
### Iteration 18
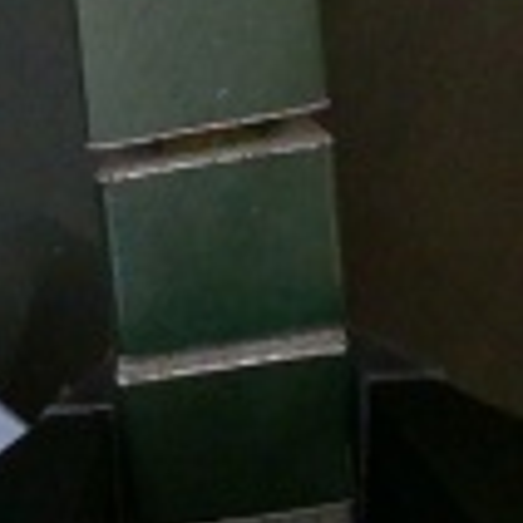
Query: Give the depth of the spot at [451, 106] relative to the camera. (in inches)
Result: 10.9 inches.
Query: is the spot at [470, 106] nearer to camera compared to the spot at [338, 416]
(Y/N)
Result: N.
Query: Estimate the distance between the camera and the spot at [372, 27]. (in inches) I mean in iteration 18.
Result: 10.6 inches.

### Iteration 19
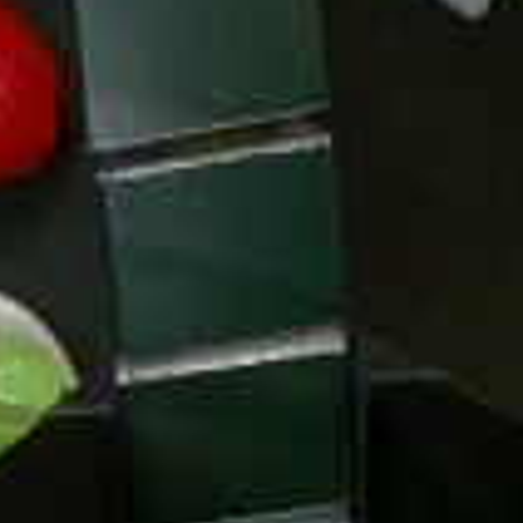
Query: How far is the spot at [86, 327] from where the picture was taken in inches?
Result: 13.6 inches.

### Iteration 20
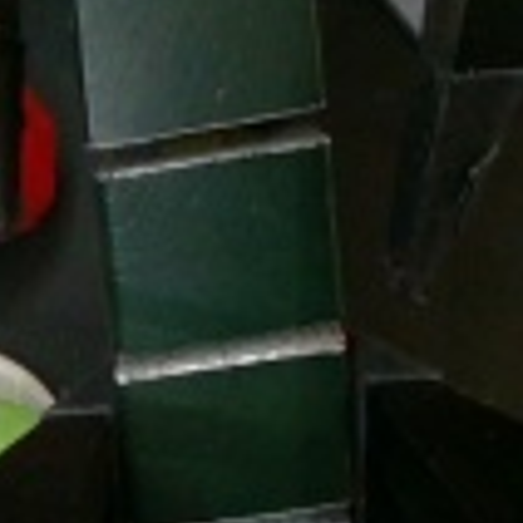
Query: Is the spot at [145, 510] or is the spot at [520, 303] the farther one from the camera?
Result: The spot at [520, 303].
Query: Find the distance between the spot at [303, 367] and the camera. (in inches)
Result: 4.6 inches.
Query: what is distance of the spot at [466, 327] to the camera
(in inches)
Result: 15.4 inches.
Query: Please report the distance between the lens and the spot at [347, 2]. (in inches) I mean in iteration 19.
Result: 15.9 inches.
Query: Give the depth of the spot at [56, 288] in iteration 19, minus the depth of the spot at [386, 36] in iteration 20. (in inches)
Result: -2.7 inches.
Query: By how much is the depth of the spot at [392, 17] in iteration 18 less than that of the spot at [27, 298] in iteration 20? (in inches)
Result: 3.0 inches.
